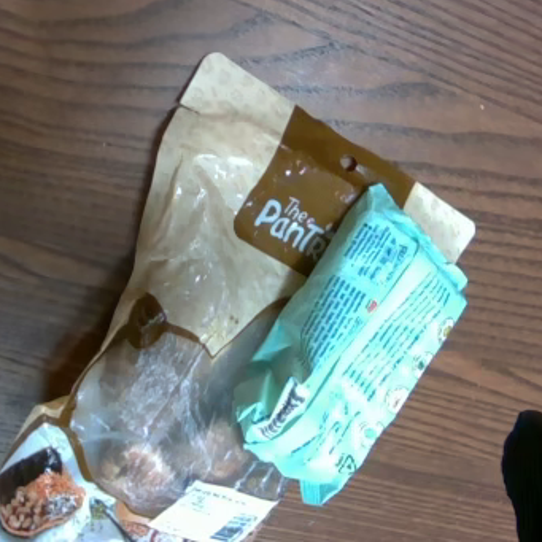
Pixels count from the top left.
- If the teal-green plastic packet seen at x=366, y=320 were shoved sideways into the brown snack pouch, which side of the teal-green plastic packet seen at x=366, y=320 would take the hit, right or left, as the camera sees it? Format: JSON
- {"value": "left"}
- Does moving the brown snack pouch a short way to the right in the image take it farther from the teal-green plastic packet seen at x=366, y=320? Format: JSON
- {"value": "no"}
- If the gripper ignored the item closer to the image's bottom edge, which of the teal-green plastic packet seen at x=366, y=320 or the brown snack pouch would it pick? Format: JSON
- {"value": "the brown snack pouch"}
